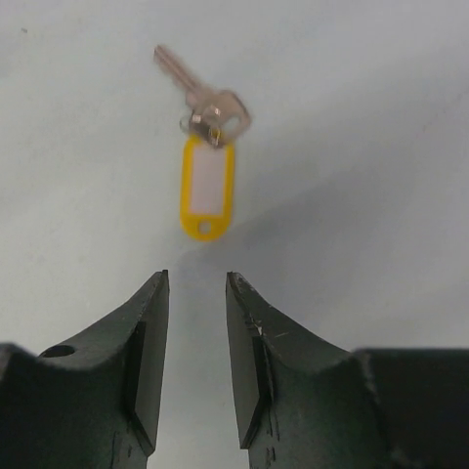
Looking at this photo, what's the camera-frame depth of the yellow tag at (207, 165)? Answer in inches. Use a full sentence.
From where the picture was taken, the yellow tag at (207, 165) is about 6.7 inches away.
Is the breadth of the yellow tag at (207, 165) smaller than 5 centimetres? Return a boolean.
True
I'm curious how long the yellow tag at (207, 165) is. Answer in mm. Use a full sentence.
Taking its longest dimension, the yellow tag at (207, 165) measures about 42 millimetres.
